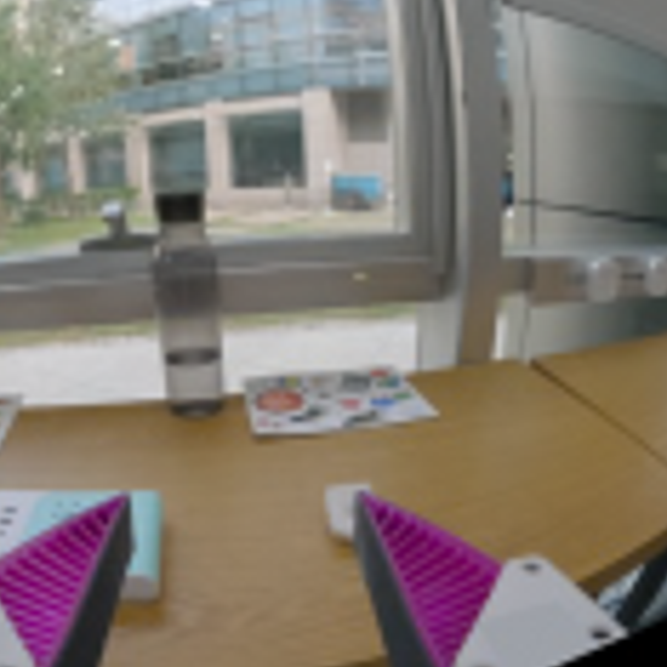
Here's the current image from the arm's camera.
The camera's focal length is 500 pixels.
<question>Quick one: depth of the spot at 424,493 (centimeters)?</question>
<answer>about 43.5 cm</answer>
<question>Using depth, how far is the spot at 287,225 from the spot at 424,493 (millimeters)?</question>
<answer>about 421 mm</answer>
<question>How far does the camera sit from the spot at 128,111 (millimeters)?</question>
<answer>about 585 mm</answer>
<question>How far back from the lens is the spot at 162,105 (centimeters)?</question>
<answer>about 59.5 cm</answer>
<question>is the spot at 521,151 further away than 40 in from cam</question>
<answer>yes</answer>
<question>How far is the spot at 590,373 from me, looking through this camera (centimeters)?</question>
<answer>about 66.3 cm</answer>
